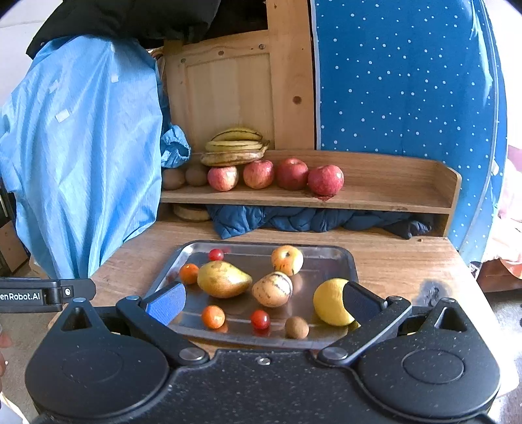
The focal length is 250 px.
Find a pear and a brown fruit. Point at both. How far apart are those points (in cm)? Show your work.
Pear: at (223, 279), depth ≈ 31.2 cm
Brown fruit: at (296, 327), depth ≈ 26.4 cm
Difference in the image plane ≈ 10.2 cm
Depth difference = 31.2 - 26.4 = 4.8 cm
Total distance = sqrt(difference in the image plane^2 + depth difference^2) = sqrt(10.2^2 + 4.8^2) = 11.3 cm
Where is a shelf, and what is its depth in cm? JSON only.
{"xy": [391, 198], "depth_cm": 43.7}
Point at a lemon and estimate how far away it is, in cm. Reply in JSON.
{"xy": [330, 302], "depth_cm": 26.9}
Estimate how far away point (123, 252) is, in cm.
44.3
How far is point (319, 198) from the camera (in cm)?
45.6
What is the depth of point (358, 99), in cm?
42.5
